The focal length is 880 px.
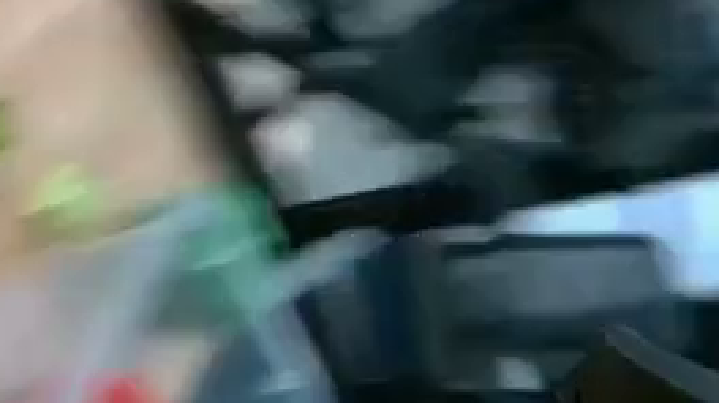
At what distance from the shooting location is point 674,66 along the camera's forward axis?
1.410 feet

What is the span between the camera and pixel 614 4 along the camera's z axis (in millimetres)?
445

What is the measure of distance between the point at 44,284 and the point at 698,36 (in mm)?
367

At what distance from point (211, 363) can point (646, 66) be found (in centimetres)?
25.7

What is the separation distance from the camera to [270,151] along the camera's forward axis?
823mm

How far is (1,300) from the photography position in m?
0.47

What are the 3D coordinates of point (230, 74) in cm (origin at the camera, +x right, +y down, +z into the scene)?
(-11.6, -11.2, 77.3)

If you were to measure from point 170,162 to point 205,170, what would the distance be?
0.190ft

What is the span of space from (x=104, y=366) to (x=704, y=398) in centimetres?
25.0

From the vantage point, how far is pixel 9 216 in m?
0.48

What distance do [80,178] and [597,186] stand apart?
1.272 feet

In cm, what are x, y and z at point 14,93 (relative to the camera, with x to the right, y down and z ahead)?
(-21.1, -6.6, 51.3)

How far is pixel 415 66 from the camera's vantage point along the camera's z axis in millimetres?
484

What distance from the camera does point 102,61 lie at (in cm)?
61.6

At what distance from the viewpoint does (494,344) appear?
2451mm

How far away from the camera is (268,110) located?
2.736ft

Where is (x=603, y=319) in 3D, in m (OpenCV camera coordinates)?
(0.604, 0.305, 2.418)
